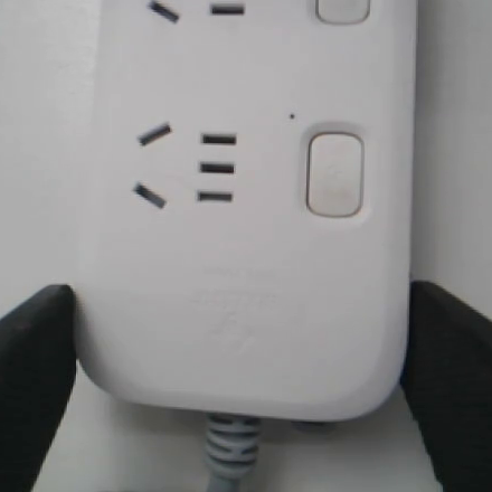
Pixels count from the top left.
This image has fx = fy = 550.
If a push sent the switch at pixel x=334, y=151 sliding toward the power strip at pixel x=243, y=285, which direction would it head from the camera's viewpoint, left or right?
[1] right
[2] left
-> 2
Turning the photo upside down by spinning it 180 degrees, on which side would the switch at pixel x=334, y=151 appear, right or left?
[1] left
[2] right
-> 1
